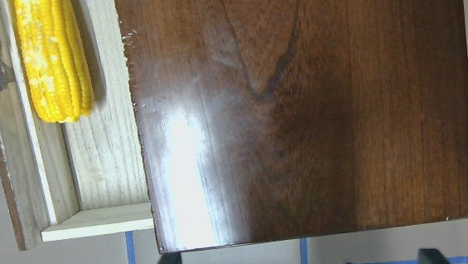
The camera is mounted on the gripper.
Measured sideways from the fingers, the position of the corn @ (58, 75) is 199 mm left.
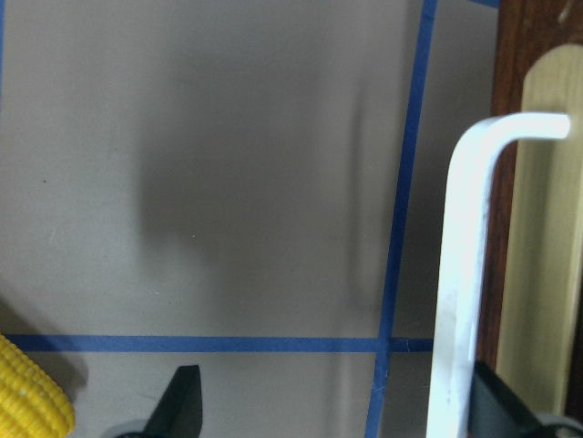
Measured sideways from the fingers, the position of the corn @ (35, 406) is 140 mm left.
